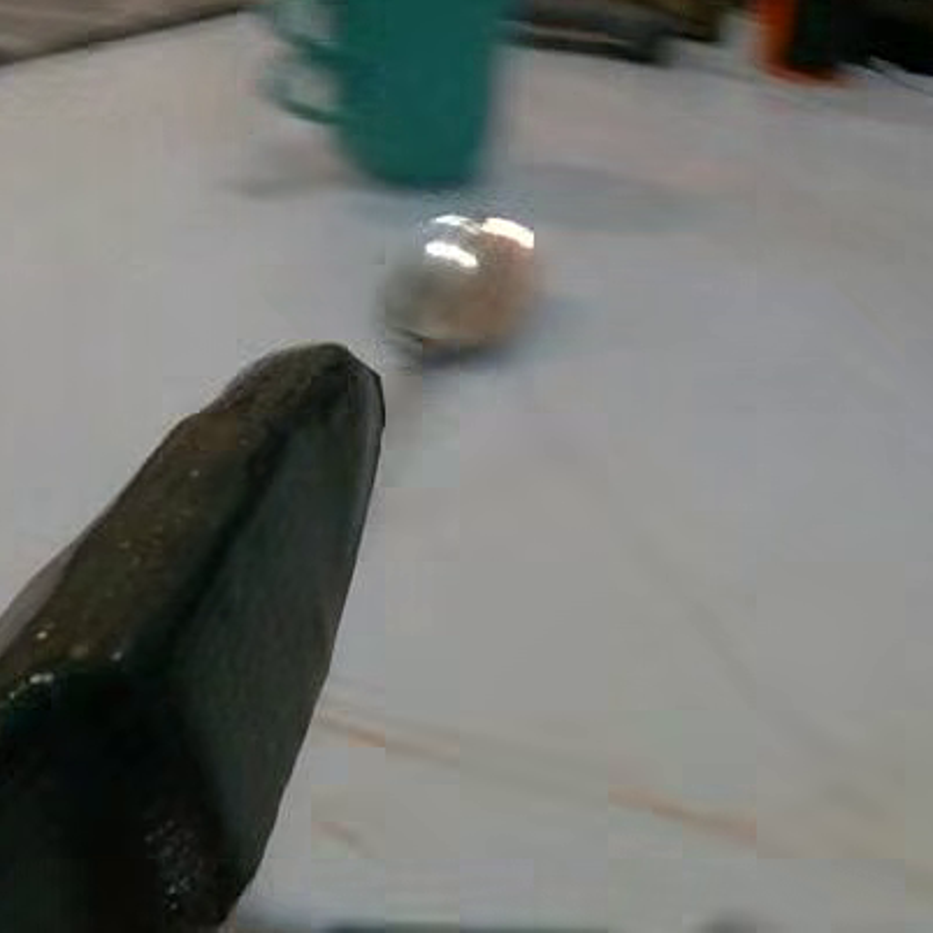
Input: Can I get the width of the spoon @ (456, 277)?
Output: 4.7 cm
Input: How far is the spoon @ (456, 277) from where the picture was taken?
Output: Its depth is about 27.2 cm.
